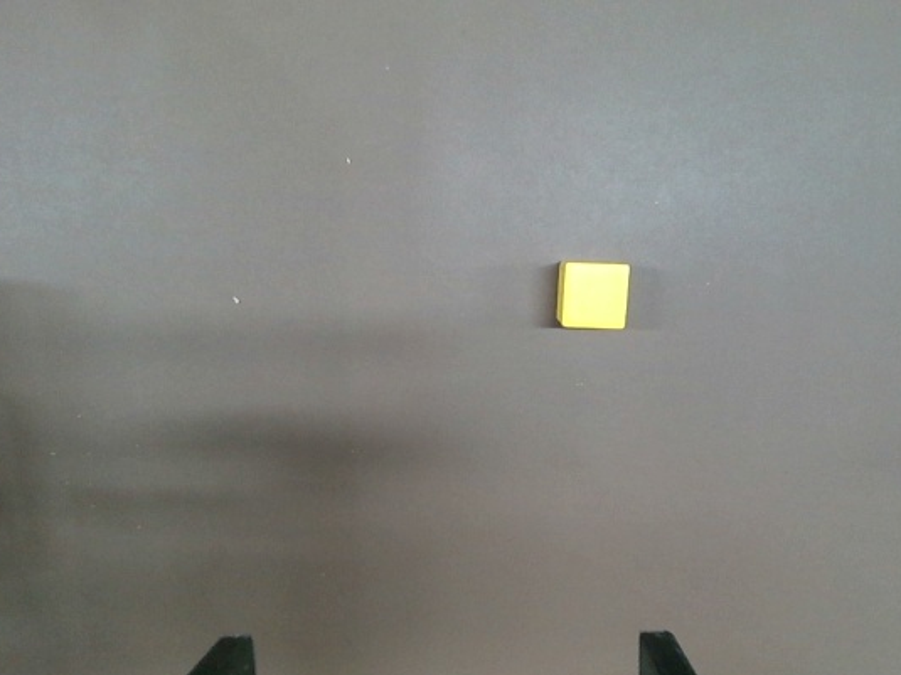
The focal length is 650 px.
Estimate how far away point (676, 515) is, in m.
0.60
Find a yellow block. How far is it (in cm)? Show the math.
Location: (593, 290)
Edges: (558, 294), (627, 296)
Size in the image = √((627 - 558)² + (296 - 294)²) = 69 px
Physical size ≈ 5.4 cm
Depth = focal length · physical size / size in the image = 650 · 5.4 / 69 = 50.9 cm
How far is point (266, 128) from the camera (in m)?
0.52
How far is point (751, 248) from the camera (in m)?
0.54
